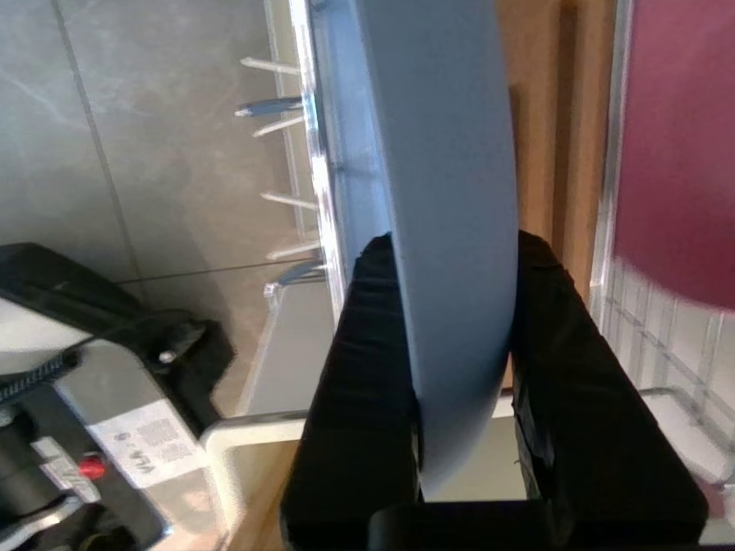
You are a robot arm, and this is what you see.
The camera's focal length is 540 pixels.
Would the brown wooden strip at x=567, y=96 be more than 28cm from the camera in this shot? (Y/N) N
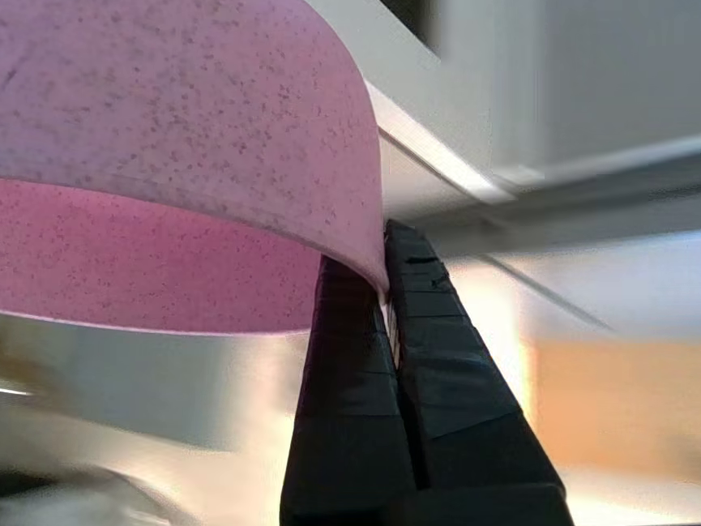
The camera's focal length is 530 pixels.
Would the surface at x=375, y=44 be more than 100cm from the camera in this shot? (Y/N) N
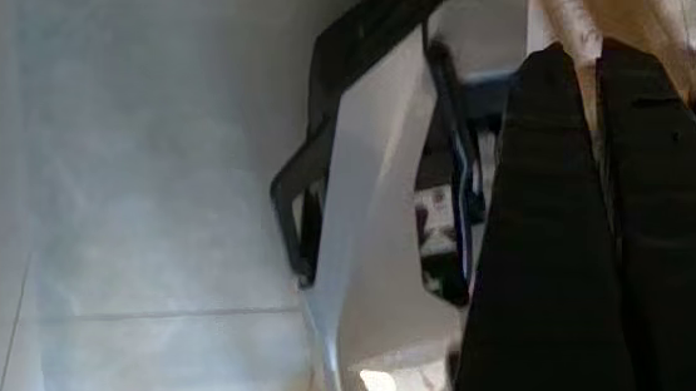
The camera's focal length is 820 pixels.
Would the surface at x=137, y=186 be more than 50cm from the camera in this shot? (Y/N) Y
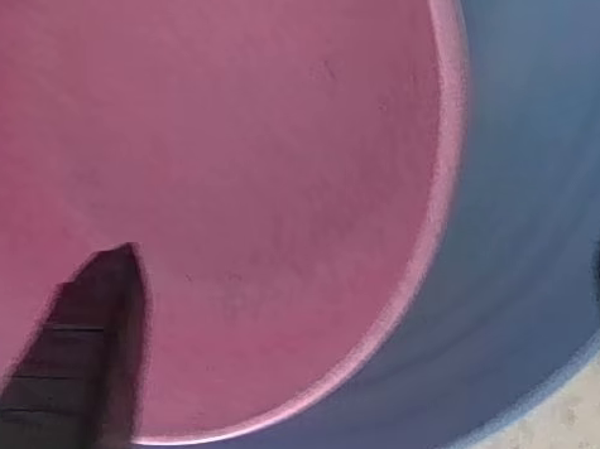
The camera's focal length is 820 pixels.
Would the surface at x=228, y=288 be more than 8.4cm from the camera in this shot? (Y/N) Y
